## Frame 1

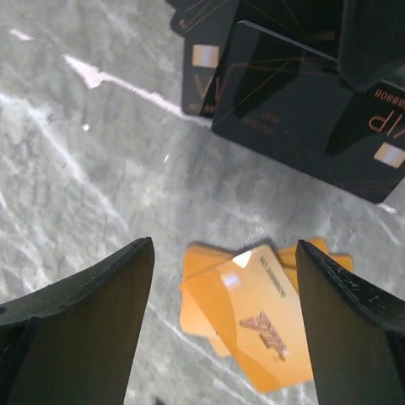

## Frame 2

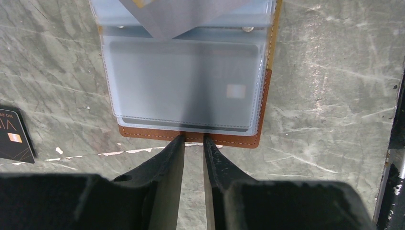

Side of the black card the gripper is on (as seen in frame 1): left
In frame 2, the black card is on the left.
